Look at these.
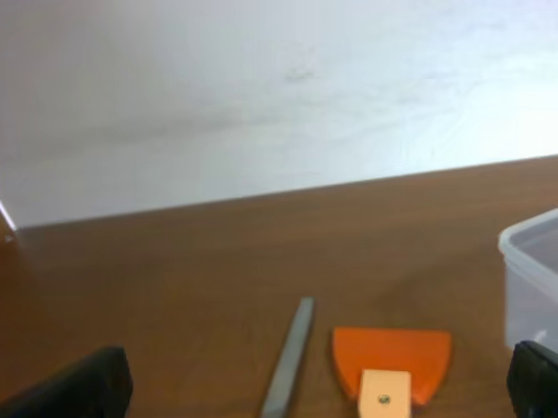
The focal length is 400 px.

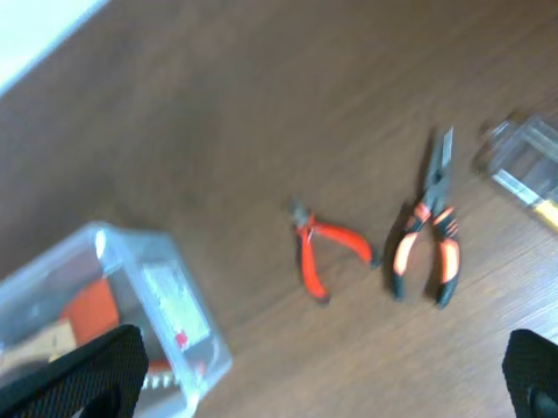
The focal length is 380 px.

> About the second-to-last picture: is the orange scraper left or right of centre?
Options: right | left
right
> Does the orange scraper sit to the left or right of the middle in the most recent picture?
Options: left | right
left
